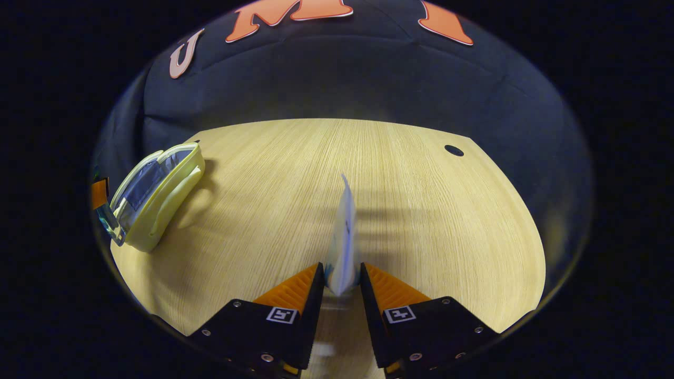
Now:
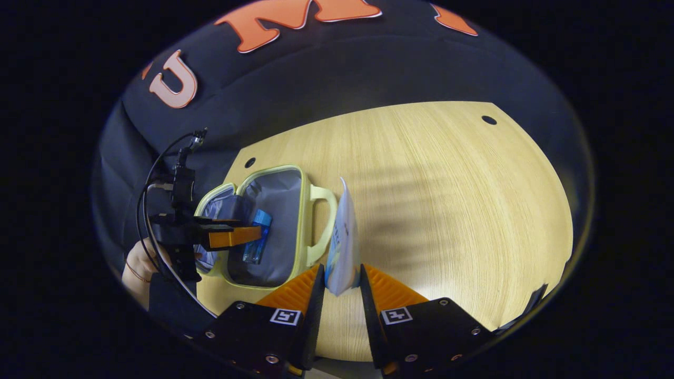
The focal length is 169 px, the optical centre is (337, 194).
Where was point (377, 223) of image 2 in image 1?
[219, 225]
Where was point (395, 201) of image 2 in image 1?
[252, 207]
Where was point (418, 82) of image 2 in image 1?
[375, 93]
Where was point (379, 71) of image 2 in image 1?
[332, 74]
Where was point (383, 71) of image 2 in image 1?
[336, 75]
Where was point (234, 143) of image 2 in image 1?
[193, 123]
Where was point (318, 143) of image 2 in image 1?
[245, 138]
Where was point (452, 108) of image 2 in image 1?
[412, 131]
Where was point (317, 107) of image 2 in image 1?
[264, 105]
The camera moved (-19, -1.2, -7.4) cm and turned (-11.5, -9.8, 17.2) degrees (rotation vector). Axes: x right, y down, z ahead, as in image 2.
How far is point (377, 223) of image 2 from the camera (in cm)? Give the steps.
In image 1: (219, 225)
Lens distortion: too large to triangulate
Depth by eye ≈ 30.2 cm
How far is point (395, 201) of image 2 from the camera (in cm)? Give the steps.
In image 1: (252, 207)
Lens distortion: too large to triangulate
Depth by eye ≈ 31.5 cm
